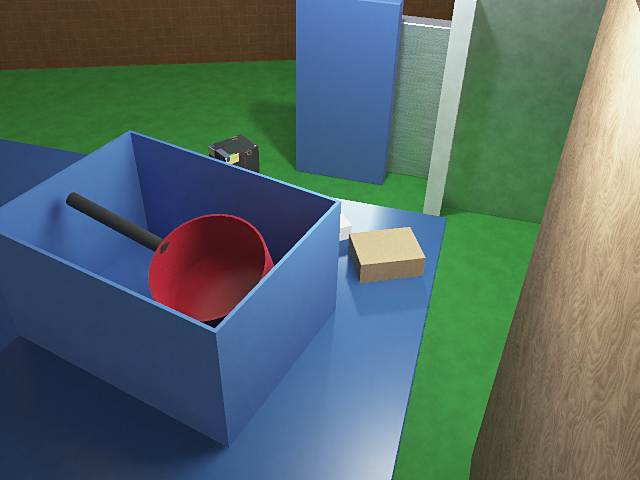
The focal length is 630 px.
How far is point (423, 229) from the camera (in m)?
1.229
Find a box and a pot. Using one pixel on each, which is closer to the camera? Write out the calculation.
Box: at (385, 254), depth ≈ 109.9 cm
Pot: at (195, 260), depth ≈ 98.4 cm
Compare the depths: 98.4 < 109.9
Answer: pot
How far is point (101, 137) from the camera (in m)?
3.010
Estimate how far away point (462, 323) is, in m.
2.101
